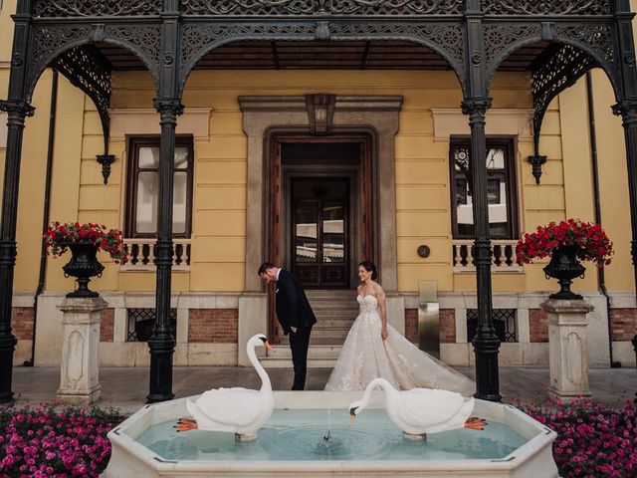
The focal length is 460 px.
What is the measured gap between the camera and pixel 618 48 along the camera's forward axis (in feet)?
20.3

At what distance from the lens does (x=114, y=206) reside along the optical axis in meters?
8.78

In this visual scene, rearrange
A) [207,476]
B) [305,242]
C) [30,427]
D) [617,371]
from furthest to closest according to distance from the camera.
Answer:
[305,242]
[617,371]
[30,427]
[207,476]

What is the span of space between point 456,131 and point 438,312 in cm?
346

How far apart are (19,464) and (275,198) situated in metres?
6.16

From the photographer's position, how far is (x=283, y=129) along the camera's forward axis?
9.02m

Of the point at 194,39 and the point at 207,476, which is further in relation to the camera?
the point at 194,39

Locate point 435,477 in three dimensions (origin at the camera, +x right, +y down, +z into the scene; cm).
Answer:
(68, 139, 269)

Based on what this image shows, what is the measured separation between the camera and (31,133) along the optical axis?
8.87 metres

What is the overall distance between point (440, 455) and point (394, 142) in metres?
6.60

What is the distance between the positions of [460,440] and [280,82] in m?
7.31

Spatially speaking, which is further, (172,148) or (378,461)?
(172,148)

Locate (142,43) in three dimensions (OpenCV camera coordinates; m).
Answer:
(-2.39, -2.66, 6.28)

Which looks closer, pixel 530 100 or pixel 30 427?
pixel 30 427

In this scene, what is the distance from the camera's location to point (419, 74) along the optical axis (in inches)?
354

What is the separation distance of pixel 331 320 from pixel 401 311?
2.10 m

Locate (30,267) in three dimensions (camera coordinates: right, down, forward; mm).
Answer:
(-5371, 529, 8609)

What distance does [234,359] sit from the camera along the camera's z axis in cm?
838

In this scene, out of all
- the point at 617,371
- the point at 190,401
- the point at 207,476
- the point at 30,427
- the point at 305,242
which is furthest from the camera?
the point at 305,242

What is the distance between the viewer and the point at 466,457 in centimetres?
322

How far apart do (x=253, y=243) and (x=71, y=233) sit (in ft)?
11.2

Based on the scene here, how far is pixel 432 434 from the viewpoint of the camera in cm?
373

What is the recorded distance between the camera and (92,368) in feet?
19.3
